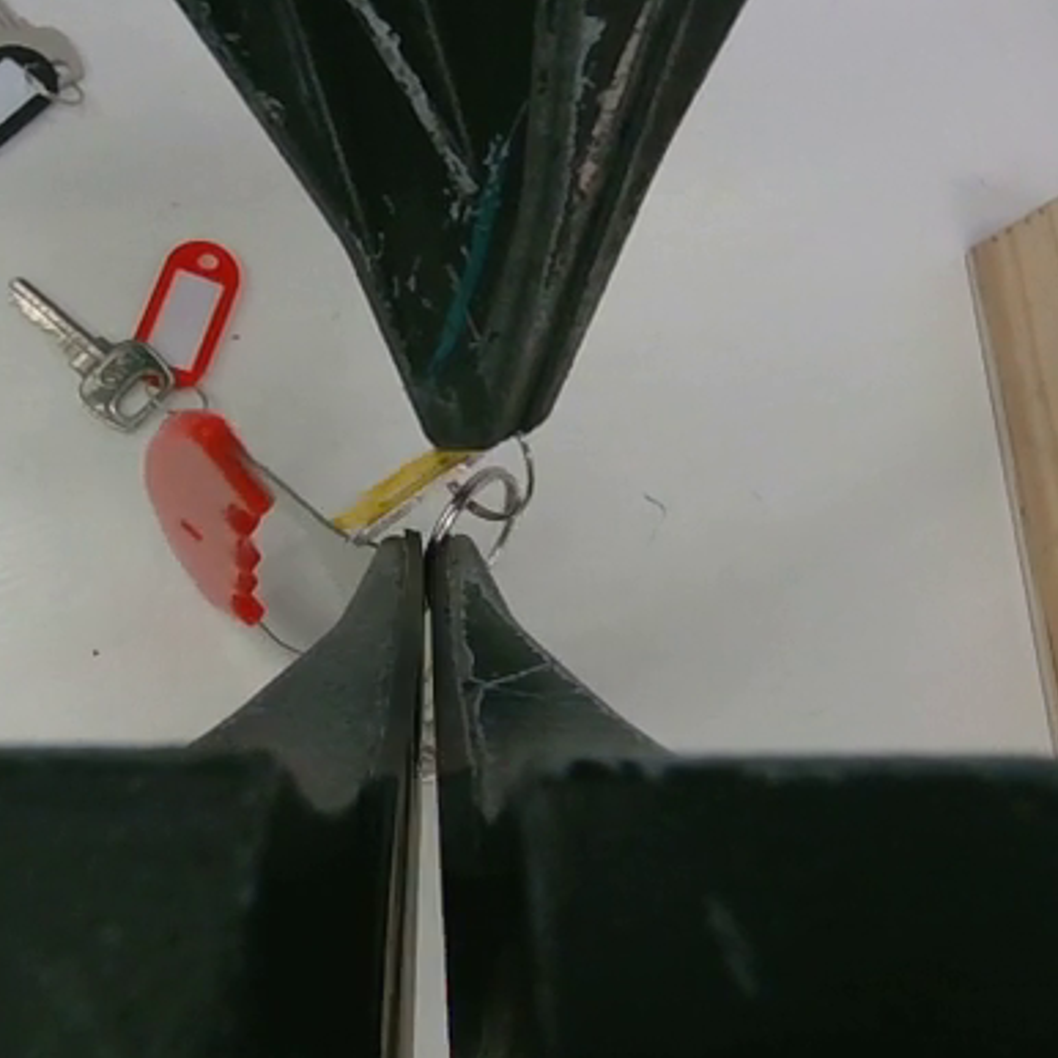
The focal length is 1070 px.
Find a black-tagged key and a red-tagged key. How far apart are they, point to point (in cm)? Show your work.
Black-tagged key: pixel (9, 86), depth ≈ 30.7 cm
Red-tagged key: pixel (198, 286), depth ≈ 30.9 cm
Offset in the image plane ≈ 7.9 cm
Depth offset = 30.9 - 30.7 = 0.2 cm
Total distance = sqrt(offset in the image plane^2 + depth offset^2) = sqrt(7.9^2 + 0.2^2) = 7.9 cm
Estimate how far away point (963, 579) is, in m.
0.390
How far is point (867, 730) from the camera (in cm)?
35.2
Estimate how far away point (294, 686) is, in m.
0.093
